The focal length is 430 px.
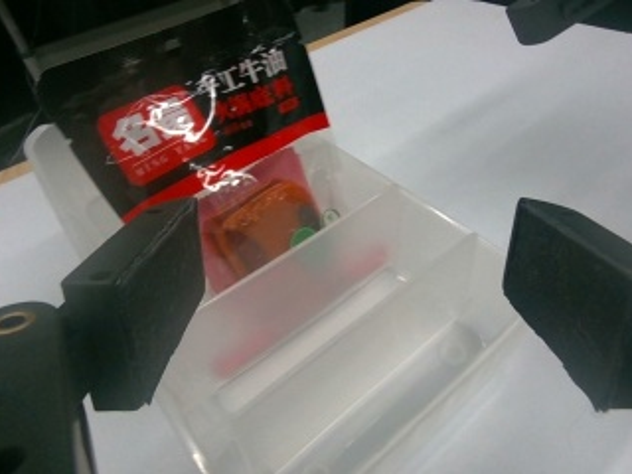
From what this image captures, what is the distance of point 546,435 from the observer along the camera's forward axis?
18.2 cm

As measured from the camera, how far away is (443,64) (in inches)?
17.56

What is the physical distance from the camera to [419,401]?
0.649ft

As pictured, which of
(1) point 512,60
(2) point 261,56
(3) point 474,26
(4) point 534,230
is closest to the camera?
(4) point 534,230

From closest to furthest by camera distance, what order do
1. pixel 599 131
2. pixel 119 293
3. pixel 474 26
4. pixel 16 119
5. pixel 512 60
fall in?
pixel 119 293, pixel 599 131, pixel 512 60, pixel 474 26, pixel 16 119

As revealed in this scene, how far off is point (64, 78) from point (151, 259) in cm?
13.0

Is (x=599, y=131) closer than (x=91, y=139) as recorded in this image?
No

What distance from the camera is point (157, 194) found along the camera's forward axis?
0.189 metres

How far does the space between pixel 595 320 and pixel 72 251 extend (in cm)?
31.0

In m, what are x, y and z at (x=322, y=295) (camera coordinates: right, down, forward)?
(0.004, 0.031, 0.226)

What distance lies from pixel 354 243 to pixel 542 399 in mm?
113

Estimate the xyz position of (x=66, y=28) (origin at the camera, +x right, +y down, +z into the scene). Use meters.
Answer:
(-0.876, -0.732, 1.507)

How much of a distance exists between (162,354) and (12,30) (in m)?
1.644

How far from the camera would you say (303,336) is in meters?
0.228

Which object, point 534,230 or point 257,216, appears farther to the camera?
point 257,216

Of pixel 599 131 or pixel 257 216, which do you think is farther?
pixel 599 131

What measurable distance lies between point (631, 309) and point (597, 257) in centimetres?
1.1

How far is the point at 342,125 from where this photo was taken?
1.235ft

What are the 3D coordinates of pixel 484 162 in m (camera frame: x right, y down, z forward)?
(0.129, -0.056, 0.321)

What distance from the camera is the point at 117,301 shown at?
70 mm

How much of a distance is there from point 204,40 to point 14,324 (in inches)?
6.43

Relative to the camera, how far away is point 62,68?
16.9 centimetres

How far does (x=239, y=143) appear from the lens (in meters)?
0.204
